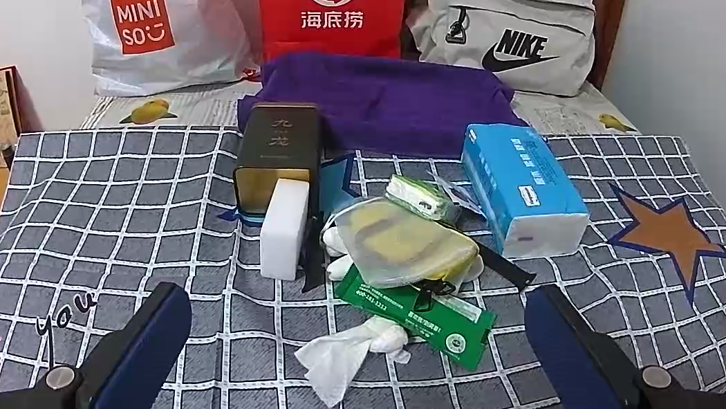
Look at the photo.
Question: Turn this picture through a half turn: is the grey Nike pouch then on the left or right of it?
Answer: left

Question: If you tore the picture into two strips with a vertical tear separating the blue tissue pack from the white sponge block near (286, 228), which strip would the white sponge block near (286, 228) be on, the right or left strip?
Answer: left

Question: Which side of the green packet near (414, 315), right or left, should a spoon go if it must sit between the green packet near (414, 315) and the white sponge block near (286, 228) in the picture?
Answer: left

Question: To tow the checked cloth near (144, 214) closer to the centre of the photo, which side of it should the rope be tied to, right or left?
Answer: right

